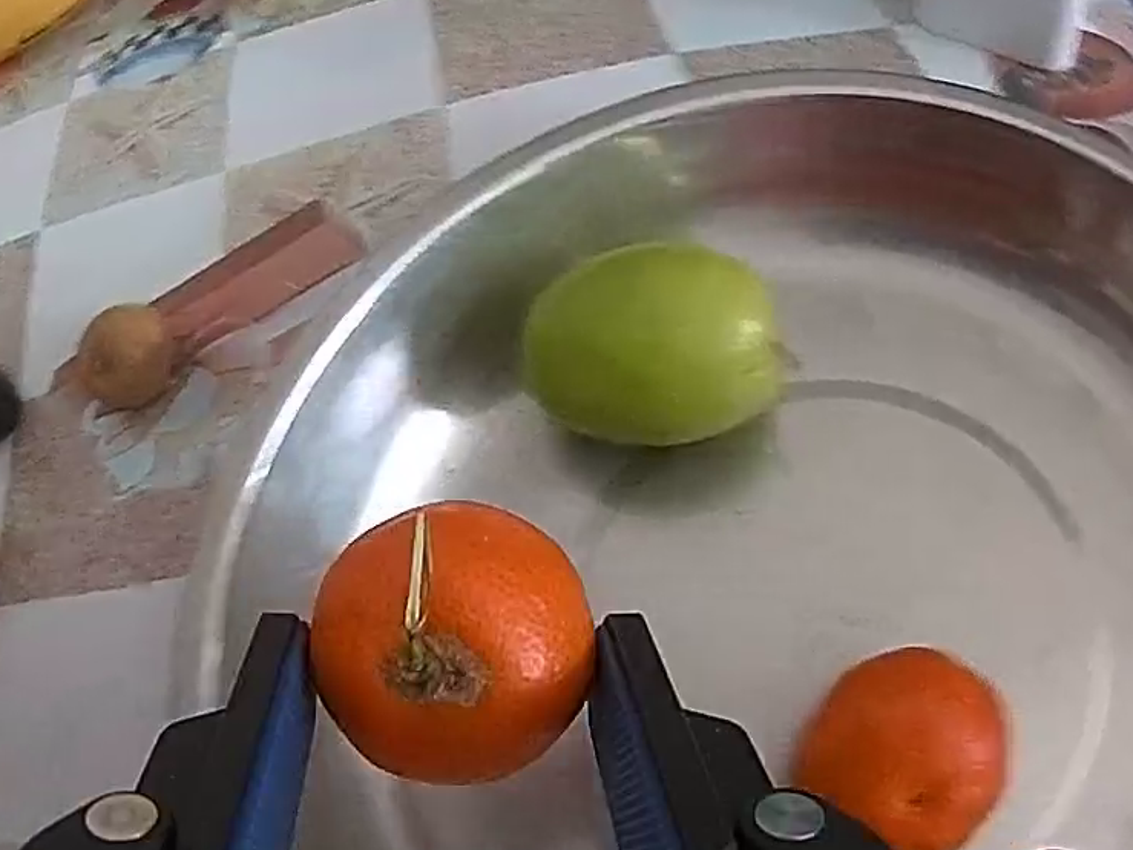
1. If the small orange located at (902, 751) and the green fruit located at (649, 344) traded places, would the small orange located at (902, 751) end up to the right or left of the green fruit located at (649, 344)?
Left.
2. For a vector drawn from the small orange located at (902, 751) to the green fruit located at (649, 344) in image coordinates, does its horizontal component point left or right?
Left.
